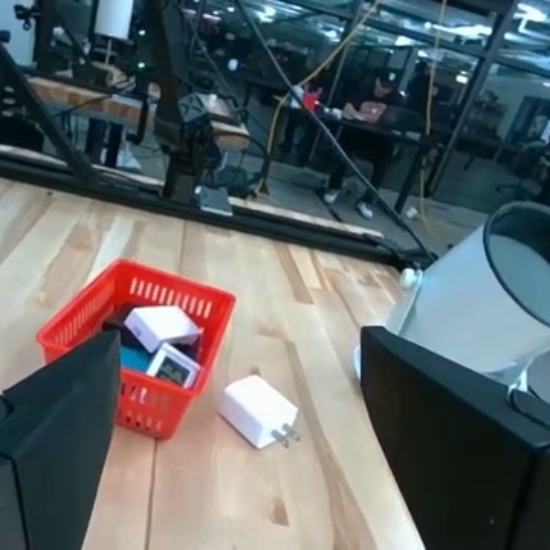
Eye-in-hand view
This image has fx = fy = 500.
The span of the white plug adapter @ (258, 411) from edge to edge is 4.1 cm.
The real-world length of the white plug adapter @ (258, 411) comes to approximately 6.2 cm.
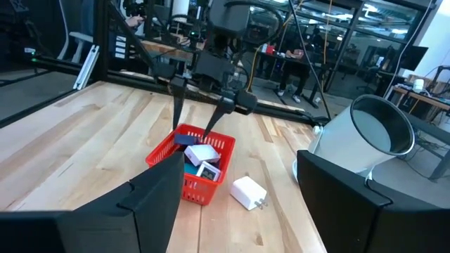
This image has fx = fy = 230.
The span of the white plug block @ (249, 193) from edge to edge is 4.2 cm.
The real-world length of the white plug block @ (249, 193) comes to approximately 6.0 cm.
